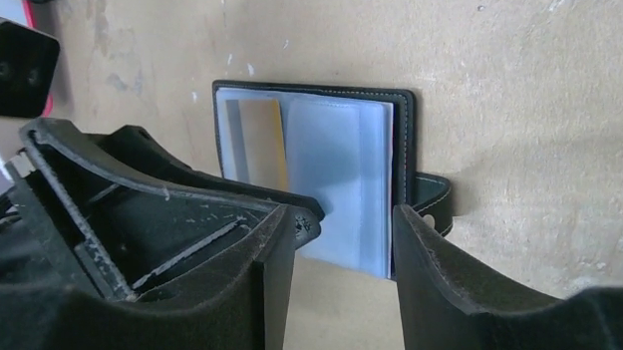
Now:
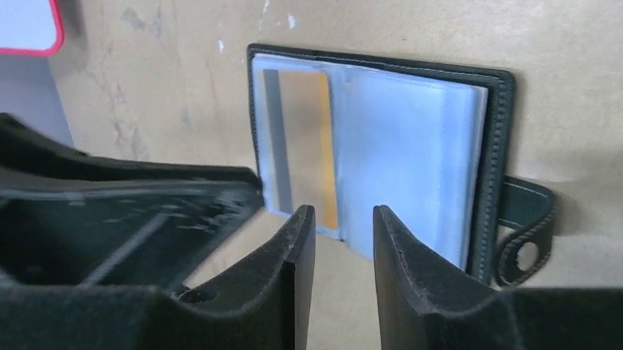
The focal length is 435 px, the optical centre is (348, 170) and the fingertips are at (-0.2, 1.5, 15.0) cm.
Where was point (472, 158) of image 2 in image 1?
[388, 159]
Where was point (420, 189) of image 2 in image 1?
[350, 190]
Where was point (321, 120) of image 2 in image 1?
[275, 139]
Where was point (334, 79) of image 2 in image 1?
[284, 105]
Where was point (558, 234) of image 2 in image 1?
[456, 213]
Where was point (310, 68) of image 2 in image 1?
[265, 96]
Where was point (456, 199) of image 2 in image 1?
[378, 195]
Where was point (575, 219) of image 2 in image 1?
[469, 199]
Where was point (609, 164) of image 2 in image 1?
[487, 150]
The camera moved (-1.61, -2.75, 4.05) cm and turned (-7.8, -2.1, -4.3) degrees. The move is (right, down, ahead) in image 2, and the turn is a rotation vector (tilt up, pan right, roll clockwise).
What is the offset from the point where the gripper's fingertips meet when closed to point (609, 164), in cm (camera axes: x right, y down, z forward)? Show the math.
Match in image 1: (487, 150)
Lens distortion: small
With the camera's turn undone = (487, 150) rotated by (7.8, 2.1, 4.3) degrees = (510, 101)
Disparity in x = 510 - 609 = -99 px
Pixels from centre = 510 - 348 = 162 px
Depth = (focal length × move right - pixels from centre × move ahead) / disparity = (435 × (-1.61) - 162 × 4.05) / (-99) = (-700.35 - 656.1) / (-99) = -1356.45 / (-99) = 13.7 cm
Right of the camera = (x - centre x) × depth / focal length = (609 - 348) × 13.7 / 435 = 8.2 cm
Down from the camera = (y - centre y) × depth / focal length = (164 - 170) × 13.7 / 435 = -0.2 cm
From the fingertips = (right, down, depth) - fingertips = (8.2, -0.2, 13.7) - (-0.2, 1.5, 15.0) = (8.4, -1.7, -1.3) cm
Between the fingers? no
